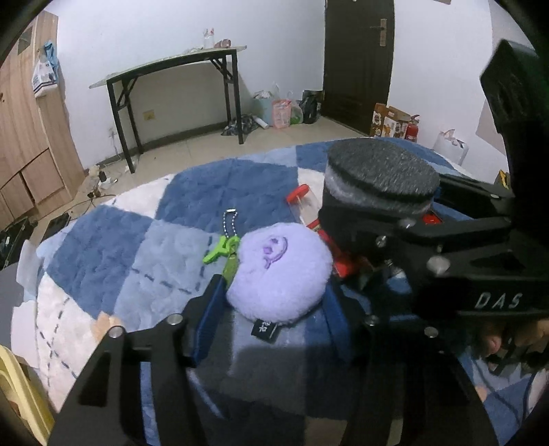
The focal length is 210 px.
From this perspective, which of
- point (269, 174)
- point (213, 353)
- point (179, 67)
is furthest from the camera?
point (179, 67)

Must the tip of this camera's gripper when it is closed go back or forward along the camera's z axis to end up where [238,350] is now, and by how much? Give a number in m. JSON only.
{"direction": "back", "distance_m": 0.029}

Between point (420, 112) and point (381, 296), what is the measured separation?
171.8 centimetres

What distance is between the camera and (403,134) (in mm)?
1121

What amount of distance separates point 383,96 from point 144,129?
2.070 m

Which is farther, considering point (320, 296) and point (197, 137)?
point (197, 137)

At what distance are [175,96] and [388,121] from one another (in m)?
1.662

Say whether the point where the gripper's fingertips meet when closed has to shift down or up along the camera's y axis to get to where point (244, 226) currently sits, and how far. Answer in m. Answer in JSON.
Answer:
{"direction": "up", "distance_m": 0.034}

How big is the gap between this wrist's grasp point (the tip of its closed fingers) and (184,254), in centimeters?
6.6

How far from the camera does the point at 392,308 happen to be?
0.115 meters

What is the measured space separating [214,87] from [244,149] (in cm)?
72.7

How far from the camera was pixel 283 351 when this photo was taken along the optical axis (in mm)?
102

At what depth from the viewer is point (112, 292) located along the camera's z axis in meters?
0.119

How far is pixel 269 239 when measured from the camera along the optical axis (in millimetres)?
125

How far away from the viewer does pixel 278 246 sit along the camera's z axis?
0.120m

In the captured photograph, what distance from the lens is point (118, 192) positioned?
1.095 m

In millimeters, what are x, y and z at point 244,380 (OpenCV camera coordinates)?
(-14, 82, 90)

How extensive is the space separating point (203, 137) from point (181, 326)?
6.114 feet

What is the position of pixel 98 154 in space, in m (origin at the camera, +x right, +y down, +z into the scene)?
(-1.530, -0.639, 1.337)

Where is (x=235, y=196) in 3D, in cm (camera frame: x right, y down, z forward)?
(-3.1, -2.6, 18.4)

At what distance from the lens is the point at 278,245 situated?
12.1cm

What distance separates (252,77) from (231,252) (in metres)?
2.027

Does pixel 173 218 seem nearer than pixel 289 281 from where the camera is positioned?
No

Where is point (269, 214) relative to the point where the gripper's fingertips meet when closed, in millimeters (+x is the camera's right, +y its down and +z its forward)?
(-1, -44, 40)

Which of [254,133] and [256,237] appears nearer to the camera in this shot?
[256,237]

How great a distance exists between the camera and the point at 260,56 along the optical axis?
4.887 ft

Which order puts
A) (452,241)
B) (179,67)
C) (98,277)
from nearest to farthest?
(452,241) → (98,277) → (179,67)
